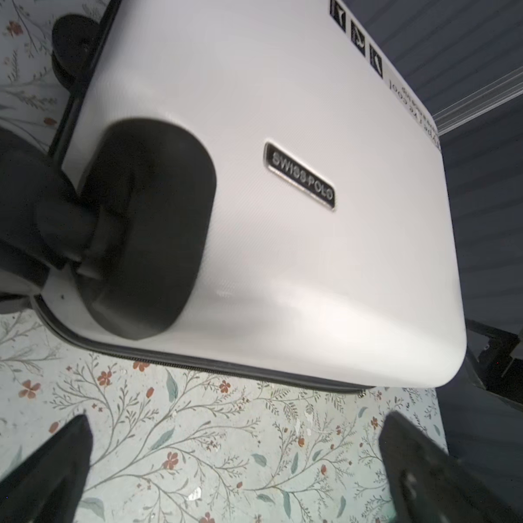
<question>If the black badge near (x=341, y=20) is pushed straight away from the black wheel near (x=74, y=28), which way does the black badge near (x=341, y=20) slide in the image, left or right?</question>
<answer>right</answer>
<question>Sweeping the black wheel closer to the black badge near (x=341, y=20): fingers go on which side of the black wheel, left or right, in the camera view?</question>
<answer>left</answer>
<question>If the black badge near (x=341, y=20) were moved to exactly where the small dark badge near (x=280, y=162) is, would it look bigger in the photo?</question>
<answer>yes</answer>
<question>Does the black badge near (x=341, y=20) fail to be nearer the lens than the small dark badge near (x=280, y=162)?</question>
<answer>yes</answer>
